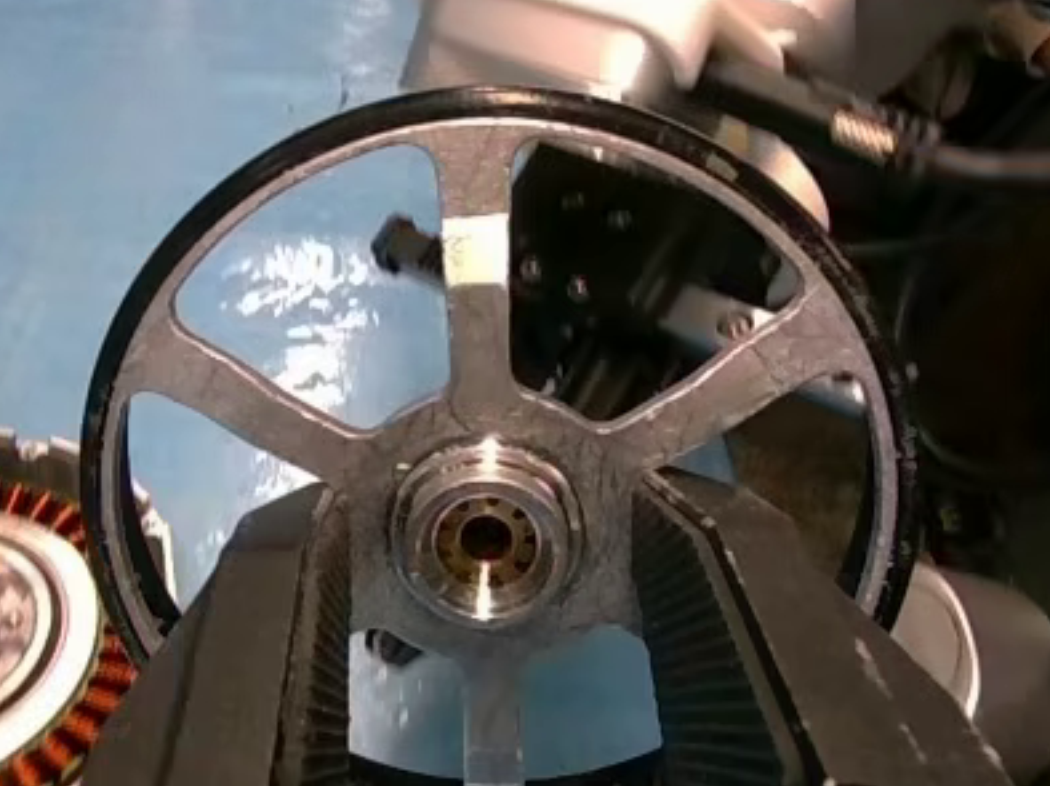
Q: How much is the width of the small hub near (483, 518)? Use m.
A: Maybe 0.017 m.
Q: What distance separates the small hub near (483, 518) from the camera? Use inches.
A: It's about 4.0 in away.
